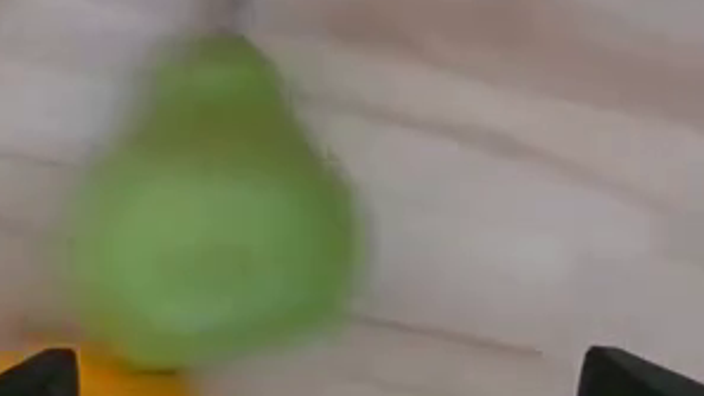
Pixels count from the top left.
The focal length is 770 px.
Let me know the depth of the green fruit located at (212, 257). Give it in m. Roughly 0.176 m.
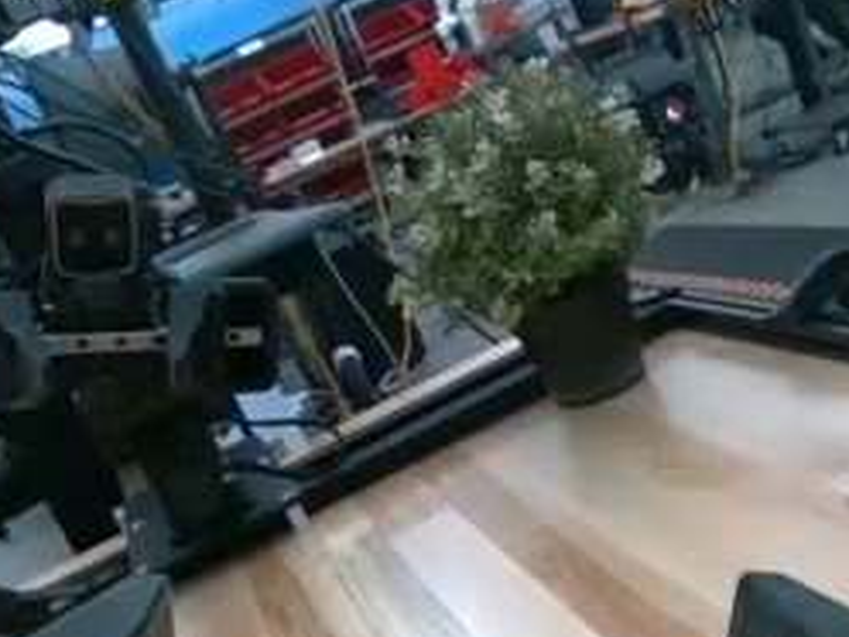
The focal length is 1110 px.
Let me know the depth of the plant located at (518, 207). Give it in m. Roughly 0.684 m.
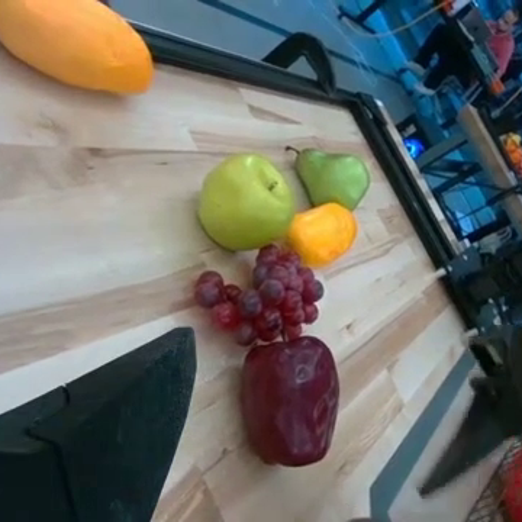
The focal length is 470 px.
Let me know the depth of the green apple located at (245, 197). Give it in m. Roughly 0.358 m.
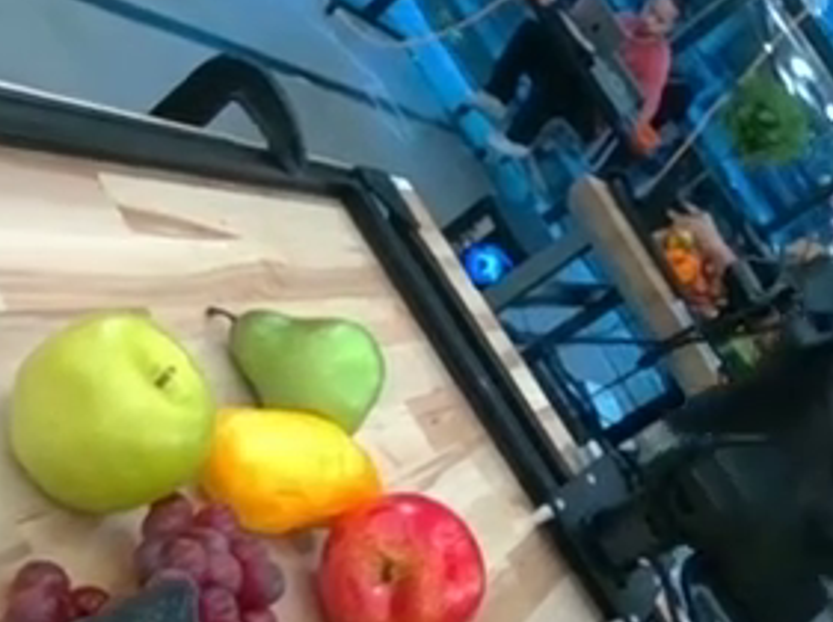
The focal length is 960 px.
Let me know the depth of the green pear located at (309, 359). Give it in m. Roughly 0.514 m.
